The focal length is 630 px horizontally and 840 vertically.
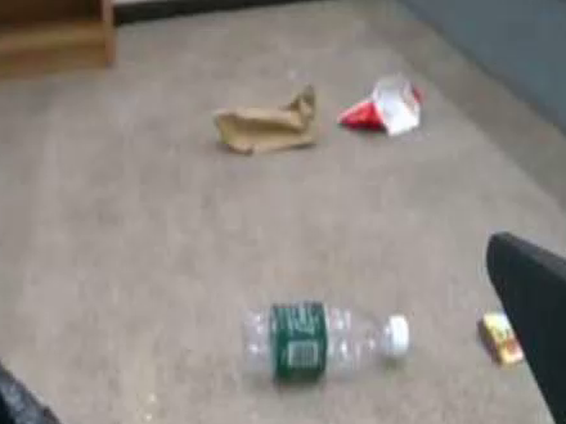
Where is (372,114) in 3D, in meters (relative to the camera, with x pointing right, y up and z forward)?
(0.155, 0.132, 1.204)

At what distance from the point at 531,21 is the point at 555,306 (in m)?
1.197

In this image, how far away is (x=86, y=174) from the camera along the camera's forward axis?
1089mm

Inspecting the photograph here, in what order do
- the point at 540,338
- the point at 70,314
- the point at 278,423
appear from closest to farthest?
1. the point at 540,338
2. the point at 278,423
3. the point at 70,314

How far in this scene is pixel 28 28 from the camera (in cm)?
152.9

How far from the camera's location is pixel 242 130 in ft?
3.740

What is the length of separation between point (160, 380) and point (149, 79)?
859 millimetres

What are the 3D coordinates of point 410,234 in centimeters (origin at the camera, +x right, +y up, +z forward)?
(17.4, -2.5, 93.6)

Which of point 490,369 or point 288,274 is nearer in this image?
point 490,369

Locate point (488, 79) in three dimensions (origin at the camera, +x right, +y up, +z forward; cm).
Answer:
(41.0, 20.4, 140.1)

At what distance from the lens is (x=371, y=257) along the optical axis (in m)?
0.888

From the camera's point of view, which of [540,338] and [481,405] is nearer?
[540,338]

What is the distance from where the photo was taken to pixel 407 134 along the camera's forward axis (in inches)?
47.00

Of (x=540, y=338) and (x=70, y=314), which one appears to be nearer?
(x=540, y=338)

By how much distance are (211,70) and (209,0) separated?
16.83 inches

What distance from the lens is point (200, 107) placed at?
4.311ft

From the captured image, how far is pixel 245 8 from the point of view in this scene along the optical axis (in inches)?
74.00

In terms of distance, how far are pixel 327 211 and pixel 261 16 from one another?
930 mm

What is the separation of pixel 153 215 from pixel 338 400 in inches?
16.55

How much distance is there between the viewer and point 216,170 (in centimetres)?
109.4

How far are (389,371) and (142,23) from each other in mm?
1328

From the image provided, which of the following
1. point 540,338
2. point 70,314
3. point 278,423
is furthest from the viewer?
point 70,314

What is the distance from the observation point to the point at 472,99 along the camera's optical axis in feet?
4.316
